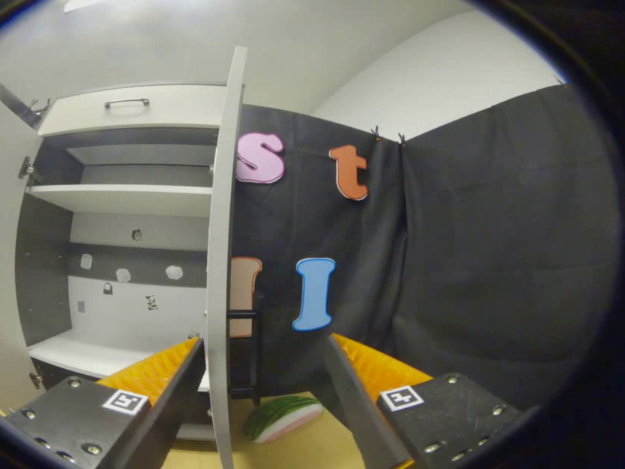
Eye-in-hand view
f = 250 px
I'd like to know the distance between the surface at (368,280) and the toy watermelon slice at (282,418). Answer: 642 millimeters
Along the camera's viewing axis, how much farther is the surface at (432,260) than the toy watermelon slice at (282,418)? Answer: 356 millimeters
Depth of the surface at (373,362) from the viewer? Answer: 110 millimeters
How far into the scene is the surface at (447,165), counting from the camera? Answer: 849 millimeters
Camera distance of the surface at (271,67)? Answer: 1465 millimeters
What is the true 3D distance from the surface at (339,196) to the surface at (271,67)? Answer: 1478 millimeters
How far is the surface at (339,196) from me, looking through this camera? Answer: 932 millimeters
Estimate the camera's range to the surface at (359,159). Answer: 993 millimeters
